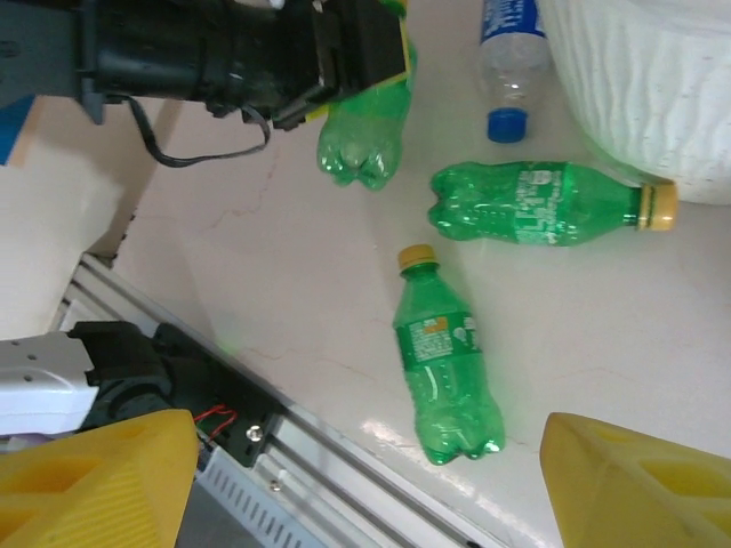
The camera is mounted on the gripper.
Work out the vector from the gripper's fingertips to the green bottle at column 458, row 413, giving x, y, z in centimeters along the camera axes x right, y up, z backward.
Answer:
(6.3, -6.0, -20.7)
